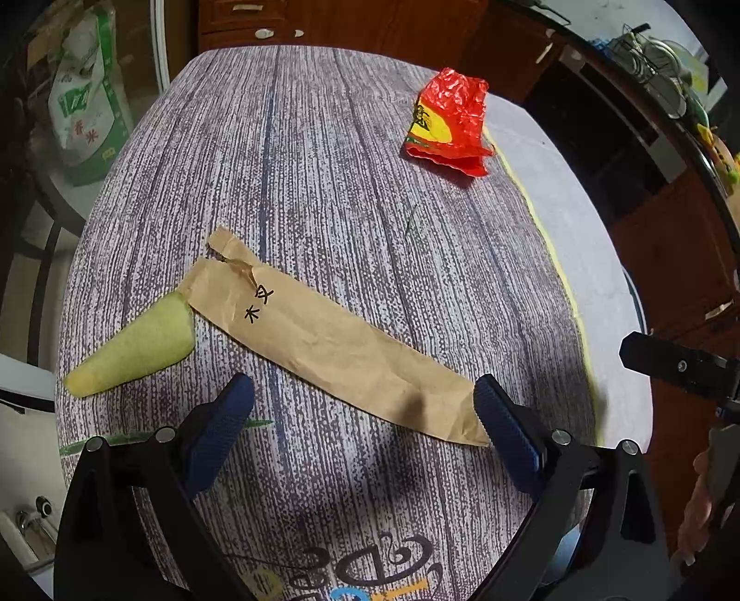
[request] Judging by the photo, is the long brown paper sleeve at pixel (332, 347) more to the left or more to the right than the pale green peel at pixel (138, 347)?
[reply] right
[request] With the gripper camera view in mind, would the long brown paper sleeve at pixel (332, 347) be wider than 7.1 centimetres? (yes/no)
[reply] No.
